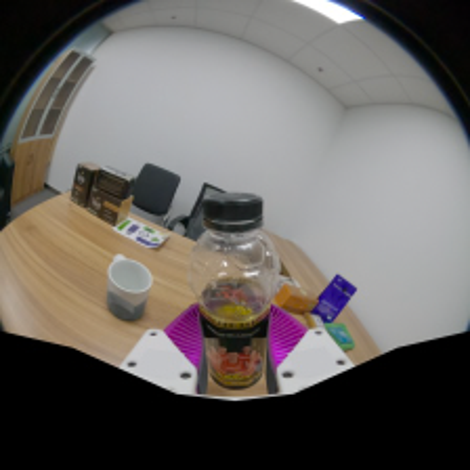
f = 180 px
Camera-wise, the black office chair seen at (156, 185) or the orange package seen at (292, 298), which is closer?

the orange package

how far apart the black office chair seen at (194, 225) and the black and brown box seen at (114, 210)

79.5 cm

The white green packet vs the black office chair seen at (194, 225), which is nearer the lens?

the white green packet

